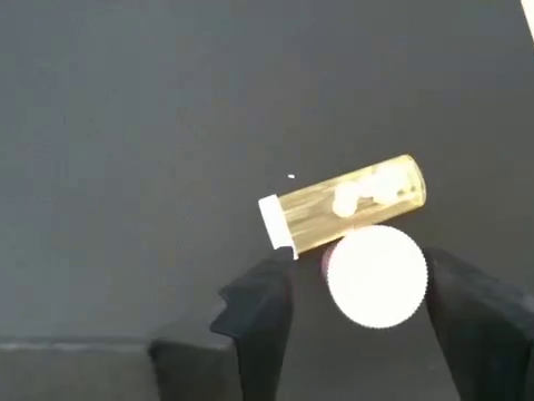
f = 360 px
* **gripper advance to level with the yellow bottle at (346, 206):** 3.5 centimetres.
* **in-plane offset from the gripper's centerline to the yellow bottle at (346, 206):** 0.0 centimetres left, then 0.6 centimetres up.
* **claw tip to the pink medicine bottle at (376, 276) distance:** 1.5 centimetres.
